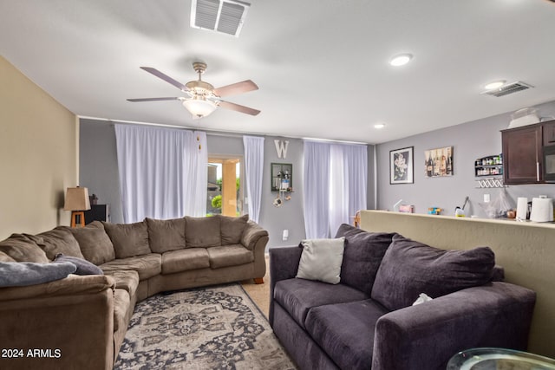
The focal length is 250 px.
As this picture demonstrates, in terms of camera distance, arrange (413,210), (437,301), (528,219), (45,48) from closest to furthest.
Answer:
(437,301), (45,48), (528,219), (413,210)

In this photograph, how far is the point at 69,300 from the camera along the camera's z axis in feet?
4.95

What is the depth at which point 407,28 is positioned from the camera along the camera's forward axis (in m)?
1.77

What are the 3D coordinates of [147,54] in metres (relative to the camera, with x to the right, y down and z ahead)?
(-1.07, -1.09, 2.11)

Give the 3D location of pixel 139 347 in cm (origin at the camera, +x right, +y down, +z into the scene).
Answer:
(-116, 136, 213)

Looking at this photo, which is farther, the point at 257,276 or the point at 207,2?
the point at 257,276

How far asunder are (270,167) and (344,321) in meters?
3.95

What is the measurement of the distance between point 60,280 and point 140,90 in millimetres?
2135

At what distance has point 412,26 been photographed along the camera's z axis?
1.75 m

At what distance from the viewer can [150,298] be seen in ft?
10.1

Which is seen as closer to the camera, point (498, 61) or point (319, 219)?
point (498, 61)

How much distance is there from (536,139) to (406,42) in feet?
8.62

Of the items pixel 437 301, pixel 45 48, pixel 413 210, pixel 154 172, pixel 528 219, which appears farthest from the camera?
pixel 413 210

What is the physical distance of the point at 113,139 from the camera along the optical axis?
166 inches

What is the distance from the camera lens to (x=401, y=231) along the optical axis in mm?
2354

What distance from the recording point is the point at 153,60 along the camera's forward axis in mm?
2219

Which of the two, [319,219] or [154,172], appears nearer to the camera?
[154,172]

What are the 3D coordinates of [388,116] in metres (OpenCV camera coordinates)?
(1.70, -1.04, 3.89)

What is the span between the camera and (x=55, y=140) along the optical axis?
3238mm

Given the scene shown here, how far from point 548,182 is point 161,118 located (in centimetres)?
524

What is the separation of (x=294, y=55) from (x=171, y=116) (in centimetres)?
253

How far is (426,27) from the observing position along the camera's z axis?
1765mm

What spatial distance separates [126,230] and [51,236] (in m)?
0.95
